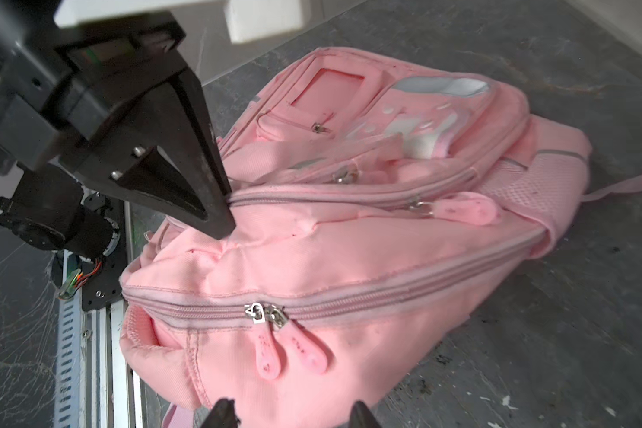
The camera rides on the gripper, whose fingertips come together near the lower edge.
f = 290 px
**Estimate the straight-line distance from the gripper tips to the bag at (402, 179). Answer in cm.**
approx 14.9 centimeters

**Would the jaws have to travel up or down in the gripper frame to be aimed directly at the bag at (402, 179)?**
up

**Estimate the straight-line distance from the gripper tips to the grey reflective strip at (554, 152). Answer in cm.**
approx 26.3 centimeters

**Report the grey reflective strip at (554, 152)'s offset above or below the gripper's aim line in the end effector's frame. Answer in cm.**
4.8 centimeters up

